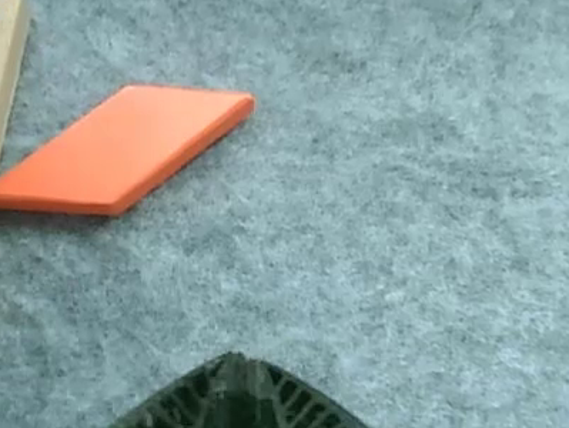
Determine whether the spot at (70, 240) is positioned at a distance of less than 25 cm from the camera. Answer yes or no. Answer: Yes.
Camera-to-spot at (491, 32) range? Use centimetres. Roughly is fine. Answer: 20
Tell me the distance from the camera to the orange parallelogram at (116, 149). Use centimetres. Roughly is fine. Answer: 17
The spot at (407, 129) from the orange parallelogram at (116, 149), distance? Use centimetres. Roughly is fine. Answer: 8
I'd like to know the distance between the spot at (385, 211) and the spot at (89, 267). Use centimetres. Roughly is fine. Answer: 8
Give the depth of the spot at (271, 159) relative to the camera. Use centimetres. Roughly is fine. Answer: 18
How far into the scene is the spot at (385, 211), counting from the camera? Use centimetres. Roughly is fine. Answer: 18
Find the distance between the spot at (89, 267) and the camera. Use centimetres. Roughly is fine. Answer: 17
